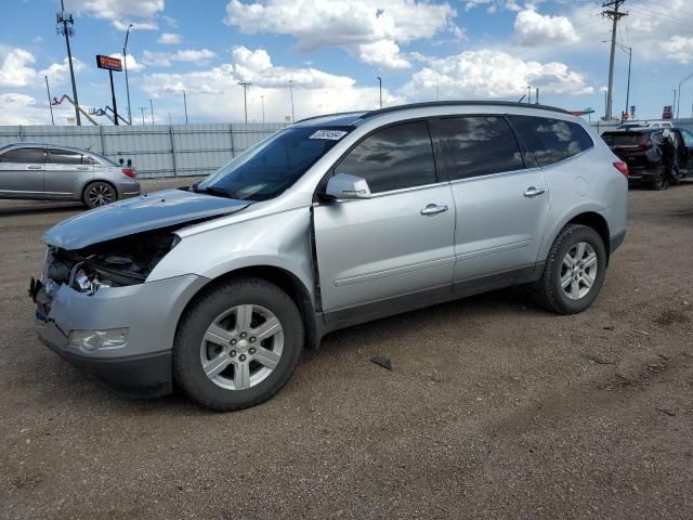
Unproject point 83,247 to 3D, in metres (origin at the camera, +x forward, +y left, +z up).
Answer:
(3.10, 1.43, 0.07)

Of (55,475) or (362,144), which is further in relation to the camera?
(362,144)

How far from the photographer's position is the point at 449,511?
246 centimetres

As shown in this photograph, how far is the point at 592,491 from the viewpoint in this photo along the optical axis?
8.41 feet

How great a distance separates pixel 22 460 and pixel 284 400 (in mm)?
1414

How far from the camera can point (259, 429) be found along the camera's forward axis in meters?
3.17

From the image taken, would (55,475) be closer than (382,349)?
Yes

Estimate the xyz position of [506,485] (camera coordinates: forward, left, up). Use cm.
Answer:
(262, -73, -103)

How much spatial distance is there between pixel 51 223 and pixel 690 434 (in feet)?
37.7

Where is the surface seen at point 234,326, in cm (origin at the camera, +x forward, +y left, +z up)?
(328, 64, -38)

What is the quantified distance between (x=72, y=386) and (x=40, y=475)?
40.7 inches

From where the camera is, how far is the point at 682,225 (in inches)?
366

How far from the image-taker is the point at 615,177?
16.6 ft

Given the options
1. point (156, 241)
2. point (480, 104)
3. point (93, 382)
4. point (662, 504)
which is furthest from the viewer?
point (480, 104)

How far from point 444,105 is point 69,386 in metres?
3.27

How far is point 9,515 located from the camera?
248cm

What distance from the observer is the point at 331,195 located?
137 inches

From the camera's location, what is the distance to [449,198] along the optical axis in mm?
4043

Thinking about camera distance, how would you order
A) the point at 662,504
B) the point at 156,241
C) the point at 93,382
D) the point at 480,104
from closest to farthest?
the point at 662,504 < the point at 156,241 < the point at 93,382 < the point at 480,104

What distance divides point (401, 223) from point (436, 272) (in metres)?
0.49

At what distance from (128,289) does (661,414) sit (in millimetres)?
3009

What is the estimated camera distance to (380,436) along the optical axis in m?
3.07
